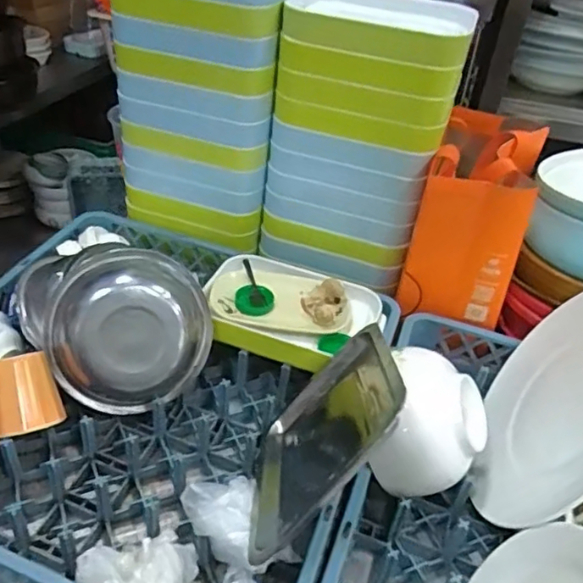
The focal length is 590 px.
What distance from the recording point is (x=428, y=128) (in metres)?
0.71

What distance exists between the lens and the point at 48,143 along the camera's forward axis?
2.19 metres

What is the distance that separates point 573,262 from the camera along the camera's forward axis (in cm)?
73.5

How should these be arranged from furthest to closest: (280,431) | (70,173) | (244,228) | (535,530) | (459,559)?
(70,173) → (244,228) → (280,431) → (459,559) → (535,530)

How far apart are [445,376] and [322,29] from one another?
0.41m

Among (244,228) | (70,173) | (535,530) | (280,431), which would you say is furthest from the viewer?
(70,173)

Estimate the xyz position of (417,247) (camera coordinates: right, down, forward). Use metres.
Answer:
(0.166, -0.059, 0.794)

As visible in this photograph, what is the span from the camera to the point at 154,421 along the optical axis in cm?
70.2

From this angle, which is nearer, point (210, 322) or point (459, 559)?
point (459, 559)

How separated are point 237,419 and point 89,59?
1658mm

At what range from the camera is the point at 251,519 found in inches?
20.85

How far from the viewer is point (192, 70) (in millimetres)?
731

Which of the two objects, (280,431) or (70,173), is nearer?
(280,431)

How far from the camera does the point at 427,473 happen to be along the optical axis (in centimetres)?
59.5

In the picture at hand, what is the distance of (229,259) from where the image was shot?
0.81 metres

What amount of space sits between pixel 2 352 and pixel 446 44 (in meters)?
0.58

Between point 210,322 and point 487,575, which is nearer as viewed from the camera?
point 487,575

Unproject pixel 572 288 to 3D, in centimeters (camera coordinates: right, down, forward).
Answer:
(34.2, -0.4, 74.4)

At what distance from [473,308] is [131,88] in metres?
0.54

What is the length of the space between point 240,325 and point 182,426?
137mm

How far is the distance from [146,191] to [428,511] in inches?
22.62

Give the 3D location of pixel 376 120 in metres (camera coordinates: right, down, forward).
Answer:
(0.104, -0.209, 0.727)

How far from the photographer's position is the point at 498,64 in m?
1.52
